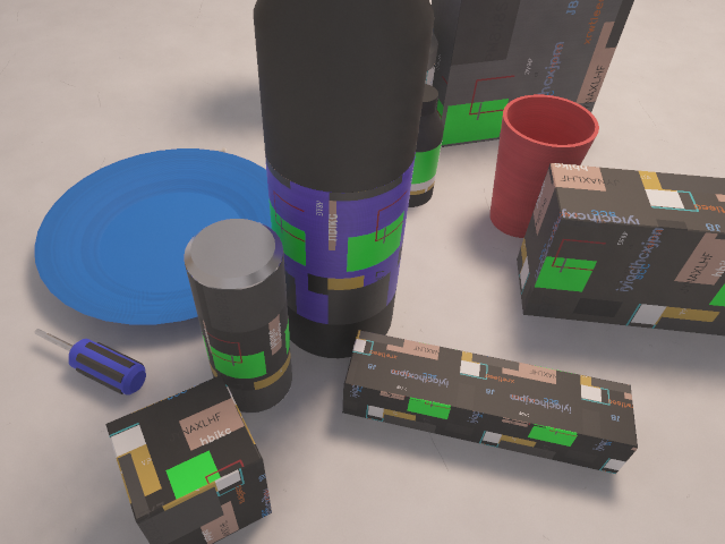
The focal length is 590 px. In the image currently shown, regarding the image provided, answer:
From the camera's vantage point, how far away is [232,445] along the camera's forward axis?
0.300 meters

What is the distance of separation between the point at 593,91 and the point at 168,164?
43.1 cm

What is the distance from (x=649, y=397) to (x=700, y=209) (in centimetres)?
13.3

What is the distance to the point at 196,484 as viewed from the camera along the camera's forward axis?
285 mm

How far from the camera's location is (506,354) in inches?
17.26

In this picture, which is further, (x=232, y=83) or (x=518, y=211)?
(x=232, y=83)

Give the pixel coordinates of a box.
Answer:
(667,251)

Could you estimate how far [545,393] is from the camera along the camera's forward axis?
1.226 ft

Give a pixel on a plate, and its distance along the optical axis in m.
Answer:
[143,231], 0.501 m

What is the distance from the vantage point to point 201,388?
322mm

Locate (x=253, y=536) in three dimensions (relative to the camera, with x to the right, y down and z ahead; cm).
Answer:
(-6.4, 15.4, 34.0)

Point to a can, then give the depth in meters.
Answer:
[242,309], 0.311 meters

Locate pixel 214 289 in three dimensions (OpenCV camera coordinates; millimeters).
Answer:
(-76, 9, 298)

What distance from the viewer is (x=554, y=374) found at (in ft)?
1.259

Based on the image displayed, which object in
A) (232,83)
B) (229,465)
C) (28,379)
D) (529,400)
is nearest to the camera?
(229,465)

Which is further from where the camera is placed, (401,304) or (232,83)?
(232,83)

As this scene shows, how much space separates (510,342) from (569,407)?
8.5 cm

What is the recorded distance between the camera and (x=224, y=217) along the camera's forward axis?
20.40 inches

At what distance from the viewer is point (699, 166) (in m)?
0.608

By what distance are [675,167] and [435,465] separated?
0.419 m
